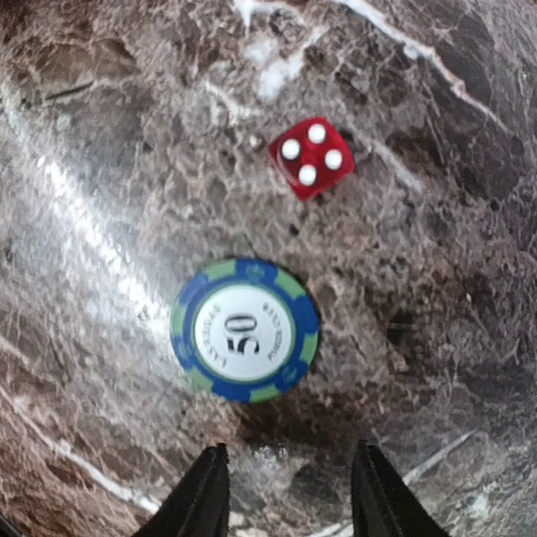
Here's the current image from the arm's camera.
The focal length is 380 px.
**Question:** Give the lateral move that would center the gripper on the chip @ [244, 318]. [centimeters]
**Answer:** 1.2 centimeters left

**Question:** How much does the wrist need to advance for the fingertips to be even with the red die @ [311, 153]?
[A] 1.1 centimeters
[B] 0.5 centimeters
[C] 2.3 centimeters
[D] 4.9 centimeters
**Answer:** [C]

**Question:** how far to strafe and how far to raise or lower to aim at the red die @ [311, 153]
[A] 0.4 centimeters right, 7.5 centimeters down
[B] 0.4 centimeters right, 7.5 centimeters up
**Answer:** [B]

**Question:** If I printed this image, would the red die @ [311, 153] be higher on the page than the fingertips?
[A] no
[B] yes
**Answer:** [B]

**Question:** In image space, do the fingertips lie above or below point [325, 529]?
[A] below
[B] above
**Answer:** [B]

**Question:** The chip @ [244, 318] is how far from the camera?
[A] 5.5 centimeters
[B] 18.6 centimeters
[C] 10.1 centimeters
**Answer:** [C]

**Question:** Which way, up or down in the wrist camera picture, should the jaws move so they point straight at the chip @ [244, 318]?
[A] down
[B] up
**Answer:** [B]

